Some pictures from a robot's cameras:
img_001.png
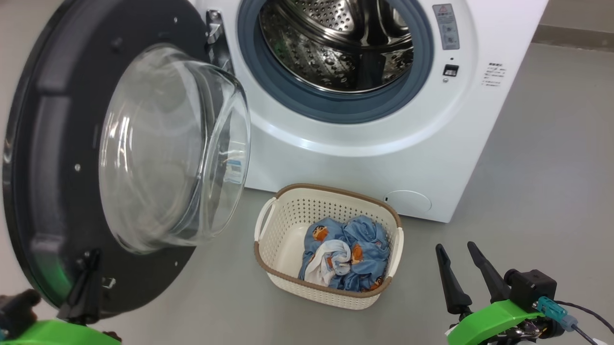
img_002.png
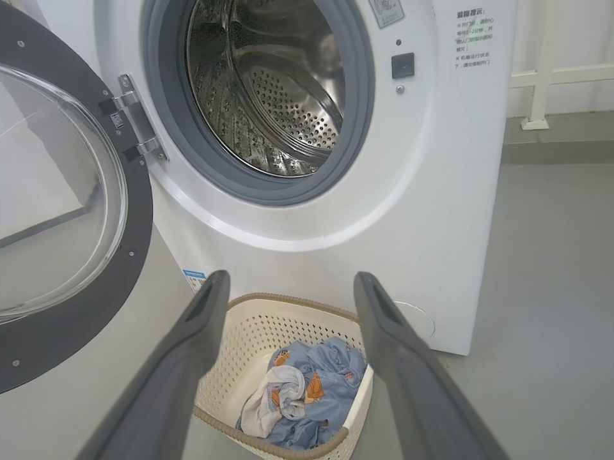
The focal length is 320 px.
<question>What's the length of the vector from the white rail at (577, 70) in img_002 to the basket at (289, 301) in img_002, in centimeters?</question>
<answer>112.6 cm</answer>
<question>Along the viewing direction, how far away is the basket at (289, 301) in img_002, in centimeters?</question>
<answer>56.0 cm</answer>
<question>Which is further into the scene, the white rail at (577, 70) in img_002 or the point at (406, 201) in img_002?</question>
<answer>the white rail at (577, 70) in img_002</answer>
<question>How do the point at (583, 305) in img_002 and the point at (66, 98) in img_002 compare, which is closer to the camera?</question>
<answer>the point at (66, 98) in img_002</answer>
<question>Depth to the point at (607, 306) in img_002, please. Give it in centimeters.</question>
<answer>58.0 cm</answer>
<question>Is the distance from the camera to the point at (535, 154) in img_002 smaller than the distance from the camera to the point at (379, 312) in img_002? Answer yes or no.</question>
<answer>no</answer>
